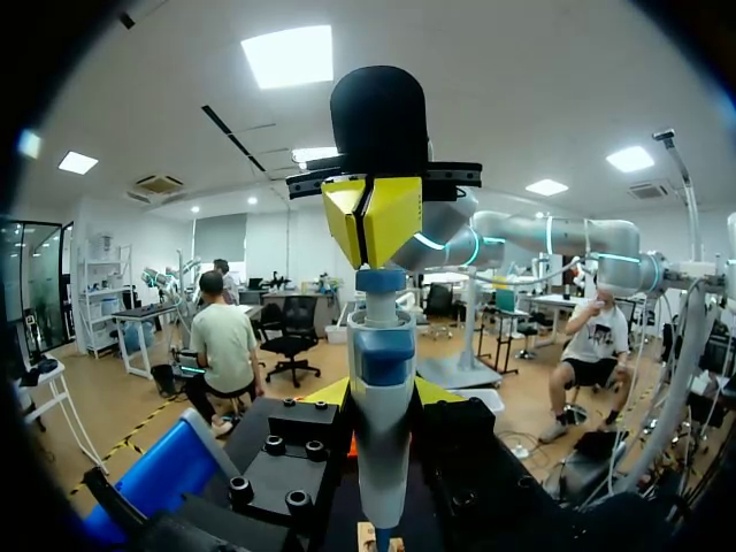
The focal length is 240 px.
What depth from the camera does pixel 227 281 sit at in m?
2.556

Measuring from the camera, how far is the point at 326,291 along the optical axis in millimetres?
4034

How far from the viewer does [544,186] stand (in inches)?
127.21

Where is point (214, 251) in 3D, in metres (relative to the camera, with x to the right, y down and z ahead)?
(-3.966, -0.879, 4.879)

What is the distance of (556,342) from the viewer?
10.969 feet

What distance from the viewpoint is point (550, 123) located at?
154.8 centimetres

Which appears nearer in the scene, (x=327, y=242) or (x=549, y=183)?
(x=549, y=183)

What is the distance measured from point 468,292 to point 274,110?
2667 millimetres

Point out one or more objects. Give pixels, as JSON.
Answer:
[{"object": "pipette", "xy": [380, 332]}]

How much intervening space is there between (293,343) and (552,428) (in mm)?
2525

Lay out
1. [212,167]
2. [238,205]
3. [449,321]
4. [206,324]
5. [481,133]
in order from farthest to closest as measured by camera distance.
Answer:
[449,321] > [238,205] > [212,167] > [481,133] > [206,324]

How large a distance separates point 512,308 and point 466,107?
208.2cm

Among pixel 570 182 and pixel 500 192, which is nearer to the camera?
pixel 570 182

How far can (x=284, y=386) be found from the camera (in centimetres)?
218.9

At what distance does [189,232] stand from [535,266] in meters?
8.249

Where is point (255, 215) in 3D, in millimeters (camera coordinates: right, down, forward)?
(-2841, -1664, 4956)

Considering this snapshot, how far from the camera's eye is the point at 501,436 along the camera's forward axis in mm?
1373

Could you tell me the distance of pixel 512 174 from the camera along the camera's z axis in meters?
3.057
